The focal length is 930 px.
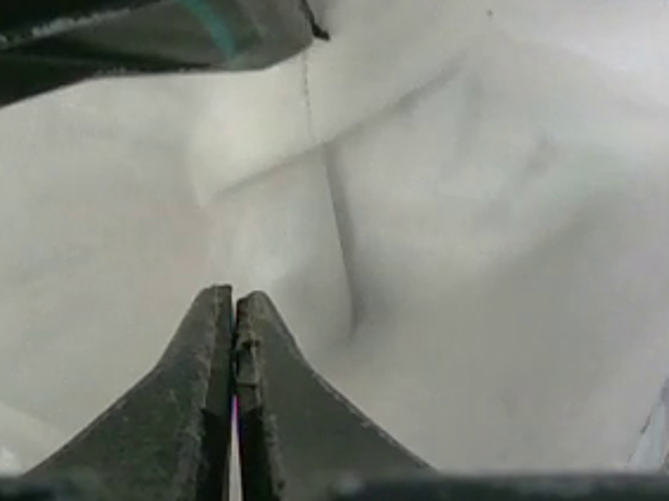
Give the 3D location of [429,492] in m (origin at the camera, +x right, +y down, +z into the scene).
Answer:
(0.003, 0.009, 0.035)

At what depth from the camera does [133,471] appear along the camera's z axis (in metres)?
0.080

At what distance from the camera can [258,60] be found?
0.405 ft

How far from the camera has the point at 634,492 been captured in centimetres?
3.6

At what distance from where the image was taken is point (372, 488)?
0.116 feet

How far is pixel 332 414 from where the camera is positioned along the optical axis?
0.096 meters

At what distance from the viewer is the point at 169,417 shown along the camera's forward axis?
0.307 feet

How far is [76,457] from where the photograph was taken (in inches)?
3.31

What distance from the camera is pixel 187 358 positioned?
11.3 cm

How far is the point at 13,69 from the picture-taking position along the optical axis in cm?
10.6
